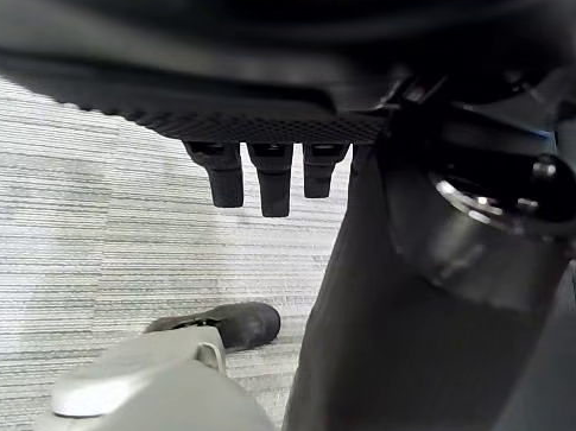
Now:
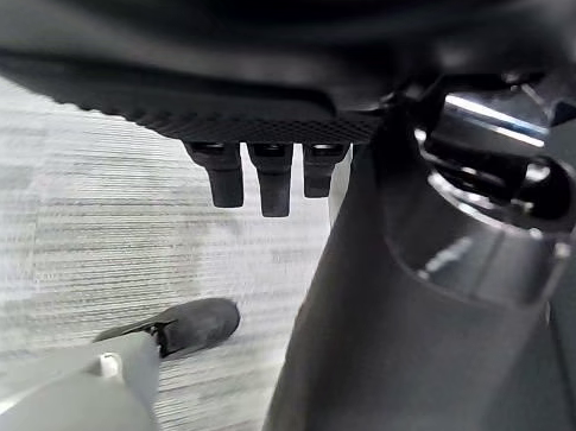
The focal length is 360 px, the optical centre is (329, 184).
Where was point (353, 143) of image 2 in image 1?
on the gripper
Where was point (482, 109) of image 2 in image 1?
moved
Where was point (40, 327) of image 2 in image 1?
[101, 309]
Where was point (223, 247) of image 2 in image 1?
[271, 250]
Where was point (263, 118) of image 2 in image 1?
on the gripper
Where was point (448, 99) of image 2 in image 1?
moved
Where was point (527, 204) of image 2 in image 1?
on the gripper
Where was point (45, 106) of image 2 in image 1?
hidden
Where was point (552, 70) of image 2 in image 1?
on the gripper
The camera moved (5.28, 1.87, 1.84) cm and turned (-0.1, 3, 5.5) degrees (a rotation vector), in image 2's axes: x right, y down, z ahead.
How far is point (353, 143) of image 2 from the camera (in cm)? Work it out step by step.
Same point in image 1: it moves with the camera, so can't triangulate
Depth: about 9.1 cm
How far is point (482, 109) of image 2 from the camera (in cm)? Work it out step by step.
Same point in image 1: it moved, so can't triangulate
Depth: about 7.0 cm
